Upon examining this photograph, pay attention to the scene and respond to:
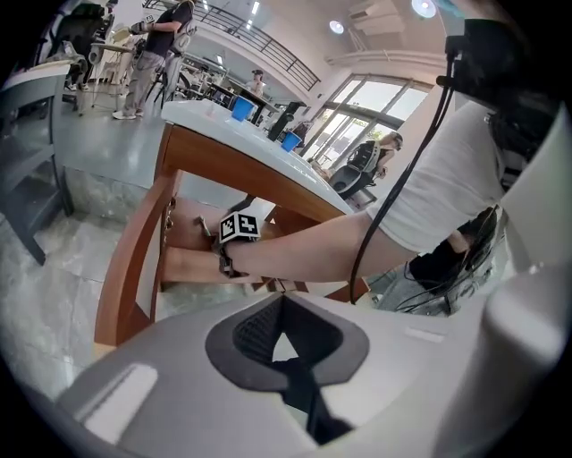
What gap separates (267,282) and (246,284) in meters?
0.178

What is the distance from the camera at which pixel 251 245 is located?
29.5cm

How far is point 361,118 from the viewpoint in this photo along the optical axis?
2815mm

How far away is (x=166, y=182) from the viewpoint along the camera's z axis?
0.530 feet

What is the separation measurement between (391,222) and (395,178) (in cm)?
259.7

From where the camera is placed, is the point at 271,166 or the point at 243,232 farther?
the point at 243,232

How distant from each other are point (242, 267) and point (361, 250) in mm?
243

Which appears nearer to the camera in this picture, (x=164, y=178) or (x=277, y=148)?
(x=164, y=178)

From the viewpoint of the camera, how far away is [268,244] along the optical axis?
276mm

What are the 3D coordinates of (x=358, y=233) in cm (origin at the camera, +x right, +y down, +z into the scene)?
(12.3, 1.0, 20.4)

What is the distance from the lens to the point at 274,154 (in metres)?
0.244

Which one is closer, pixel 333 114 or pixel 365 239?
pixel 365 239

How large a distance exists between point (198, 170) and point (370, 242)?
31.3 cm

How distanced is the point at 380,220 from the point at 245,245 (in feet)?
0.885

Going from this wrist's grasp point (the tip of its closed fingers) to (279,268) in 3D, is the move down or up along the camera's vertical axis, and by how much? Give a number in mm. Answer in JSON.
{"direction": "down", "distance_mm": 28}

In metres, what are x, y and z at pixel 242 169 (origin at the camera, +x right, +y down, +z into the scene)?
(-0.077, -0.108, 0.235)

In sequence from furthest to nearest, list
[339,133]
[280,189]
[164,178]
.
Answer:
1. [339,133]
2. [280,189]
3. [164,178]

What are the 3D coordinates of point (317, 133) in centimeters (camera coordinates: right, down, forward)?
(110.9, -305.5, 383.2)

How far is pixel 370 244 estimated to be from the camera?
0.195 metres

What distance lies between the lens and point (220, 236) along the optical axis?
1.032ft

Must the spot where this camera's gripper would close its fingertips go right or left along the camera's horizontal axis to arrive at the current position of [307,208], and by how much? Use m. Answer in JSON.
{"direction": "right", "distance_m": 0.058}

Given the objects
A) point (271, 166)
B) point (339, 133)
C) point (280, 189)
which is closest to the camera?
point (271, 166)

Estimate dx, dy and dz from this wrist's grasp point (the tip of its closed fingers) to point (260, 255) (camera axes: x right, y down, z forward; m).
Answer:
(-0.056, 0.005, 0.162)

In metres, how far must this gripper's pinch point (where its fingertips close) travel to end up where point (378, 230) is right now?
0.169

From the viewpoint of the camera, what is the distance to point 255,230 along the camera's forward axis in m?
0.329

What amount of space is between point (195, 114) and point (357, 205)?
2261 mm

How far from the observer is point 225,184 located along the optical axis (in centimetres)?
24.4
